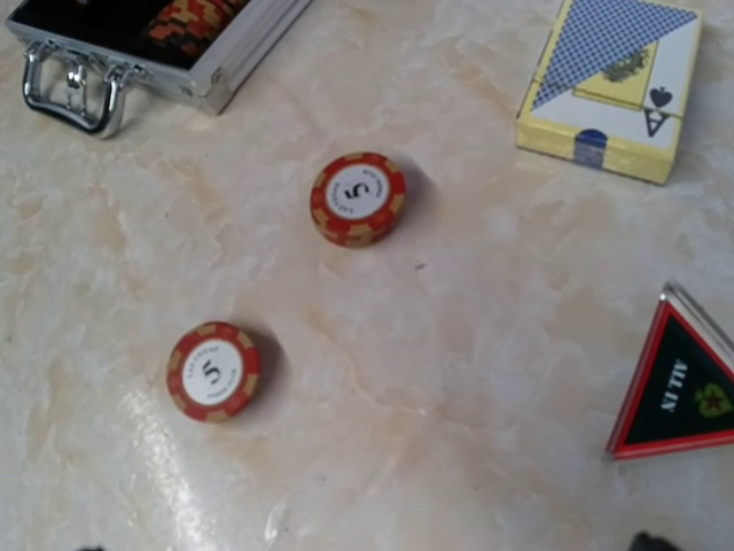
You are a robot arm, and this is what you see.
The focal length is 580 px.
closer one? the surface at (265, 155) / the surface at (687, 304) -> The surface at (687, 304)
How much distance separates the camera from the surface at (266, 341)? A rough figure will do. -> 24 centimetres
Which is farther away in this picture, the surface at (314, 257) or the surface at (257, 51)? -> The surface at (257, 51)
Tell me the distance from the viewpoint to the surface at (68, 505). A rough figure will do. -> 23 centimetres
